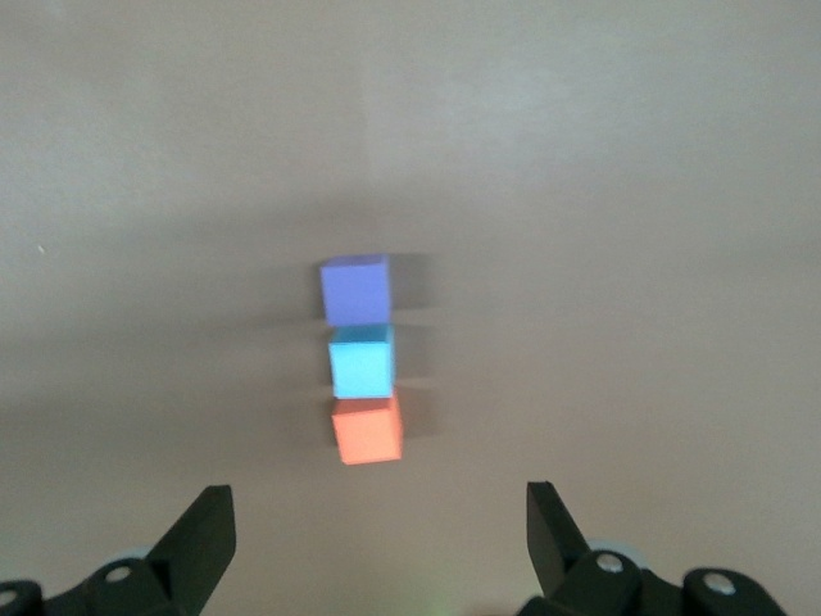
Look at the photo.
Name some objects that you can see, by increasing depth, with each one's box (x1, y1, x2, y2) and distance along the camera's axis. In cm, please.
purple cube: [321, 254, 391, 327], 48.7 cm
light blue cube: [330, 325, 395, 398], 51.5 cm
orange cube: [332, 391, 403, 465], 53.5 cm

